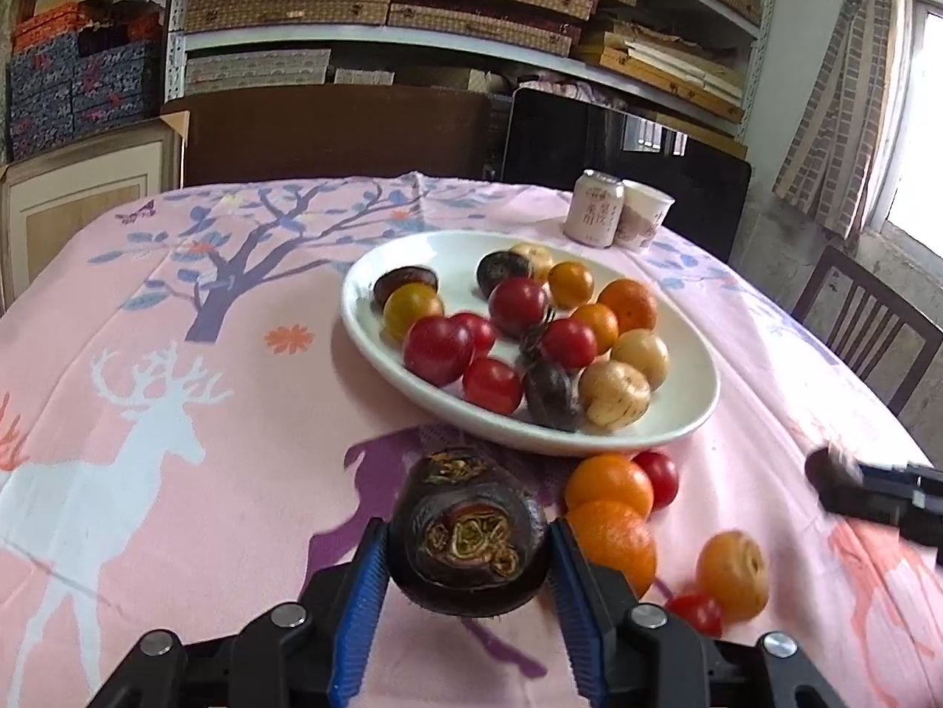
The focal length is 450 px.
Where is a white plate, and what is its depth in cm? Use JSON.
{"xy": [687, 397], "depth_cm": 26.9}
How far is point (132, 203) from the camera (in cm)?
45.6
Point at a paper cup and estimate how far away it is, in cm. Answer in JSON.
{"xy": [647, 204], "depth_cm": 49.5}
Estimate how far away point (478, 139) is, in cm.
110.1
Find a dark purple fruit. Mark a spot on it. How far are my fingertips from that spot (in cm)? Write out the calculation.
Where the fingertips would meet: pixel (466, 537), depth ≈ 13.1 cm
Dark purple fruit: pixel (409, 274), depth ≈ 27.3 cm
Forward = object depth - fingertip depth = 27.3 - 13.1 = 14.2 cm
Right of the fingertips ≈ -3.6 cm
Down from the fingertips ≈ -12.5 cm
Straight-line distance = √(forward² + right² + down²) = √(14.2² + (-3.6)² + (-12.5)²) = 19.3 cm
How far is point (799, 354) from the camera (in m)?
0.39
